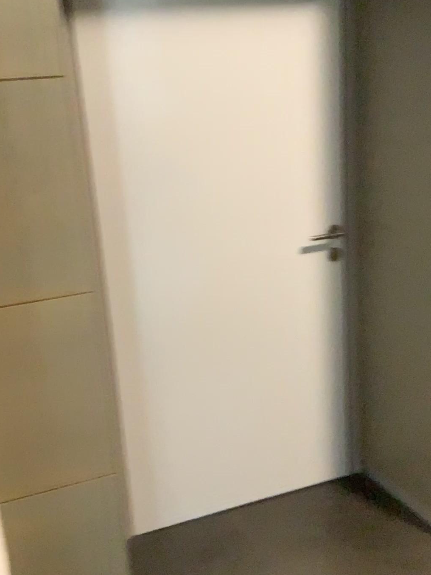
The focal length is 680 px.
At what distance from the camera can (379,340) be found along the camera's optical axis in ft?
8.20

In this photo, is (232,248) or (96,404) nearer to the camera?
(96,404)

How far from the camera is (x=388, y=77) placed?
2.19 m

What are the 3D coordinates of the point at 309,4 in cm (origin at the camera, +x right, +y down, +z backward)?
(30, -91, -216)

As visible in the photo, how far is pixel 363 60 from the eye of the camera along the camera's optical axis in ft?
7.45

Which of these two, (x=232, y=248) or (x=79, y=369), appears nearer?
(x=79, y=369)

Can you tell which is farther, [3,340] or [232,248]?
[232,248]

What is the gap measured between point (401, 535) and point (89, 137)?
169 centimetres

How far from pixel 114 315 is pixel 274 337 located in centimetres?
59

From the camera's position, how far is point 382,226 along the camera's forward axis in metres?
2.36

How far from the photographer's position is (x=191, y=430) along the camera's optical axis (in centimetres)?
243

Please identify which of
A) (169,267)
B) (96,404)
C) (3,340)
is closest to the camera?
(3,340)

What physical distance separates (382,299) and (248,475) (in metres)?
0.82

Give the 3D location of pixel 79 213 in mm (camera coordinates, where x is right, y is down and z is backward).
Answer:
(-322, -175, -1608)

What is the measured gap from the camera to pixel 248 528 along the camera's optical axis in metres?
2.46

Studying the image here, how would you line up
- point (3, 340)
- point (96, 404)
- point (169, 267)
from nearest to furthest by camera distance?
point (3, 340), point (96, 404), point (169, 267)

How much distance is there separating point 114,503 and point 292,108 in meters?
1.35

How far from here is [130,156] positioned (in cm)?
210

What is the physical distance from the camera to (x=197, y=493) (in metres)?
2.50

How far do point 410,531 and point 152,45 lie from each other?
6.03 ft

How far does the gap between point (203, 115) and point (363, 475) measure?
5.04 ft

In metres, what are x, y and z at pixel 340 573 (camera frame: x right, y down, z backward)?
(0.40, 0.92, -2.21)

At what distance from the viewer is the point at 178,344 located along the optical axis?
7.62 feet
